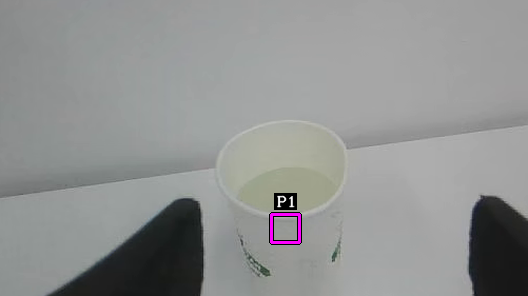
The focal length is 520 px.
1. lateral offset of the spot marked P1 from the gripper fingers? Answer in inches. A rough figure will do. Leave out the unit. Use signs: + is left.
1
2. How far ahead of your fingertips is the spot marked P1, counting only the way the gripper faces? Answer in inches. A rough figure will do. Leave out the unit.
5
